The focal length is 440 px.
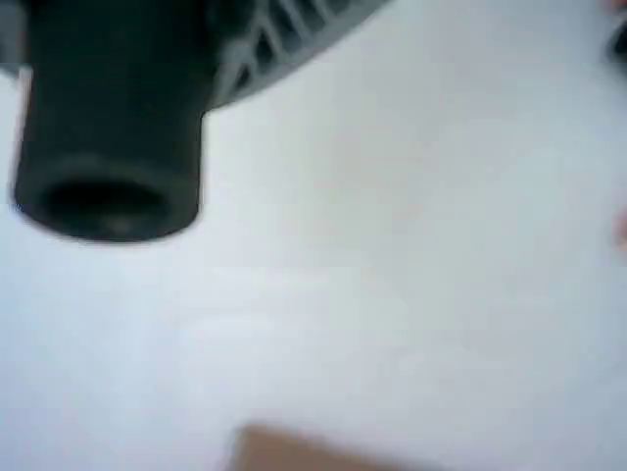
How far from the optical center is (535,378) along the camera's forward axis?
26.2 centimetres

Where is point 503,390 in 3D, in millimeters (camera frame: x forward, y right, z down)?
(258, 104, 89)

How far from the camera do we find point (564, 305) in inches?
11.13

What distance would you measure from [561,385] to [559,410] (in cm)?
1.5

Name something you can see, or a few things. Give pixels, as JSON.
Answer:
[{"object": "black sleeve", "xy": [108, 128]}]

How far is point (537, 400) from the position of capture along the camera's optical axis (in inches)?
10.12

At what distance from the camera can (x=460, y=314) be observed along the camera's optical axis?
275mm

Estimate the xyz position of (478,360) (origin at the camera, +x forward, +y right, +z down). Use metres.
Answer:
(0.264, 0.092, 0.074)

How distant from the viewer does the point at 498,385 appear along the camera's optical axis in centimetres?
25.9

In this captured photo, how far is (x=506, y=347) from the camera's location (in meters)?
0.269

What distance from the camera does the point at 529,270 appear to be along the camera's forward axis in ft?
0.955

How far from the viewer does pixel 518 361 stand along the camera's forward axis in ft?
0.871

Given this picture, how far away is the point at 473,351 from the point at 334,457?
102 millimetres
